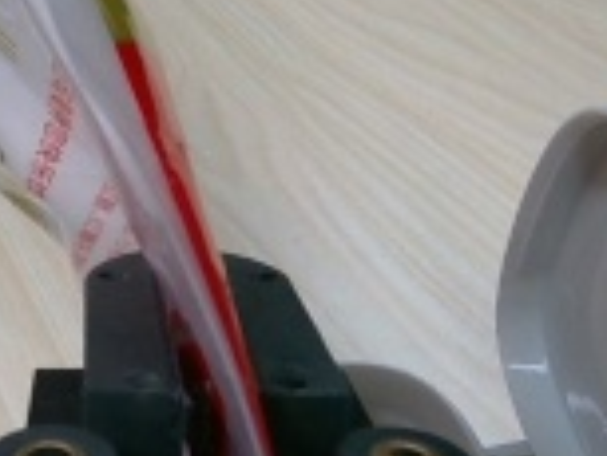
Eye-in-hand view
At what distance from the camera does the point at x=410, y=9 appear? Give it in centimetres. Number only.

45.8

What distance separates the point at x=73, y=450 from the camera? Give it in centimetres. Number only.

6.9

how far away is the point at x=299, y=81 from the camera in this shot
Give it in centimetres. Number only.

42.5

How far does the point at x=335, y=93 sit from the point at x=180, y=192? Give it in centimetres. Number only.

33.4

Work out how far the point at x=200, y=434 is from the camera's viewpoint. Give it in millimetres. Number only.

89

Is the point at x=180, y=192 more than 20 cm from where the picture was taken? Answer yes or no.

No.

